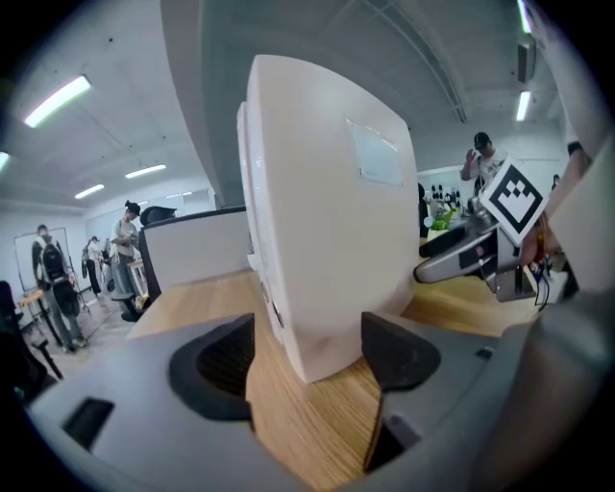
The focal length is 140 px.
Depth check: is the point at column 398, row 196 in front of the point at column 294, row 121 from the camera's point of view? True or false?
false
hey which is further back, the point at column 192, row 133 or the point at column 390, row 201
point at column 192, row 133
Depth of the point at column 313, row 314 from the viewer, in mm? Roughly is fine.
105
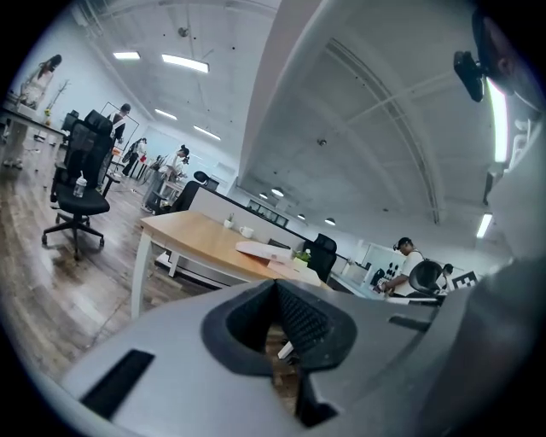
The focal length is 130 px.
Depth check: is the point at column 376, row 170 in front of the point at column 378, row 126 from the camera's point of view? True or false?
false
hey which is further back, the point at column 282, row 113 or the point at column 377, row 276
point at column 282, row 113
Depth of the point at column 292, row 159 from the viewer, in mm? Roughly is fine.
4347
